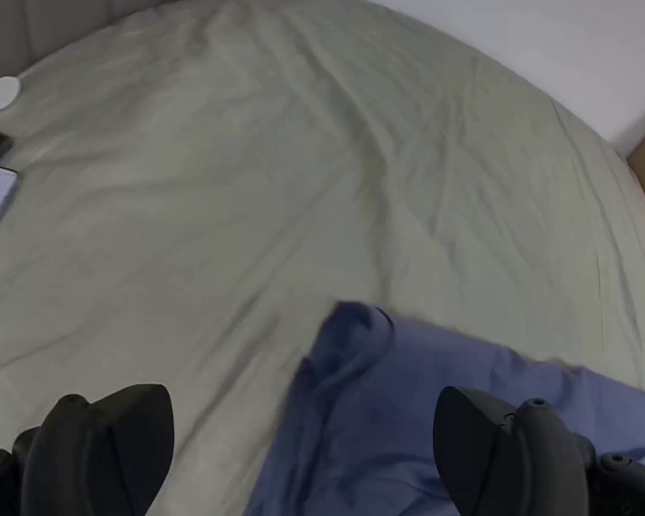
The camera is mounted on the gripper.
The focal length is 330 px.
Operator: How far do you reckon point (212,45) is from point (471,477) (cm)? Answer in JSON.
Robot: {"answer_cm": 49.0}
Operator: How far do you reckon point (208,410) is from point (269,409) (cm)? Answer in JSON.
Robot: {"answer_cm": 3.4}
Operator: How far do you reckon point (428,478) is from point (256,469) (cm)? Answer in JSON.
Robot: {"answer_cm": 10.2}
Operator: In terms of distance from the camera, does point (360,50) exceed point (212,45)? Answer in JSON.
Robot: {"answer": true}
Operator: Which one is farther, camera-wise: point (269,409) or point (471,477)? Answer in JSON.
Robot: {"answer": "point (269,409)"}
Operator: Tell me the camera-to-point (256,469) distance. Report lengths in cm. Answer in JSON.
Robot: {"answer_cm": 14.9}
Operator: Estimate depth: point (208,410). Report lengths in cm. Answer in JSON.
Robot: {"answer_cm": 15.8}
